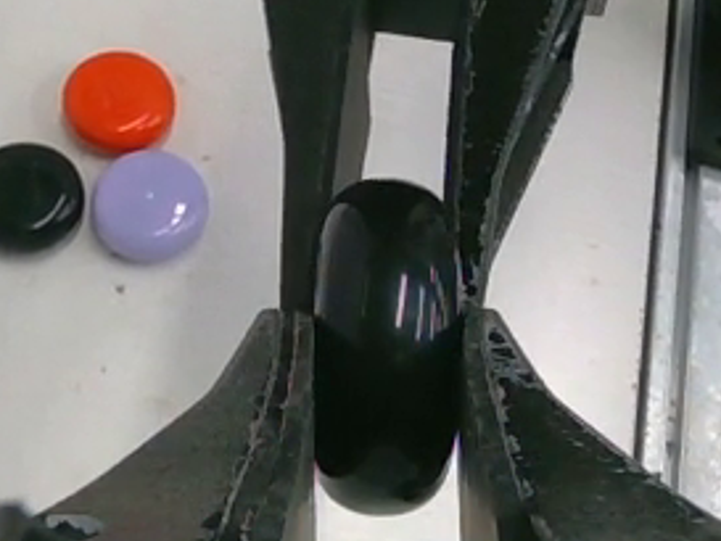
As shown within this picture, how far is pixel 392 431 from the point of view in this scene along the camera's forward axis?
0.14m

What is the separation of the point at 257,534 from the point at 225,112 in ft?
1.37

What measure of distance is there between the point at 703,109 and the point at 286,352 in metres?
0.45

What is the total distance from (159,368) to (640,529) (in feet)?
1.23

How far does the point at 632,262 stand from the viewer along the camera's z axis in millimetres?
487

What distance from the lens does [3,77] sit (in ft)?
1.54

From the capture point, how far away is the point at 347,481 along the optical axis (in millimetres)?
139

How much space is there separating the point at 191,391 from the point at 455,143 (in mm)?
289

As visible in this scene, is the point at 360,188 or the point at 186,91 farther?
the point at 186,91

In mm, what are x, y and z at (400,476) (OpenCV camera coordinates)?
(5, 27, 138)

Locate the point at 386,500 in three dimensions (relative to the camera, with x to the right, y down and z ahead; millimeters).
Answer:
(4, 31, 141)

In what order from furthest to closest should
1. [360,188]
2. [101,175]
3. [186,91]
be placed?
[186,91]
[101,175]
[360,188]

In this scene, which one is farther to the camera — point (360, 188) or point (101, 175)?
point (101, 175)

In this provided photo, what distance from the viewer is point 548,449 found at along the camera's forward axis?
9.4 cm

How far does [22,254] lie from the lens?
0.44m

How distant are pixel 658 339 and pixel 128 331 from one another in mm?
238

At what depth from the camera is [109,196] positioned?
1.435ft

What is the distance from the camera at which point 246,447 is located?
0.10m

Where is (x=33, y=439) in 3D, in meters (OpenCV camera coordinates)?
(-0.128, 0.066, 0.415)

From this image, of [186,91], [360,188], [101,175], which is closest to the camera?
[360,188]

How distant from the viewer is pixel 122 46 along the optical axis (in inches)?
19.06

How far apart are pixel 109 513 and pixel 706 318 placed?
44.5 cm
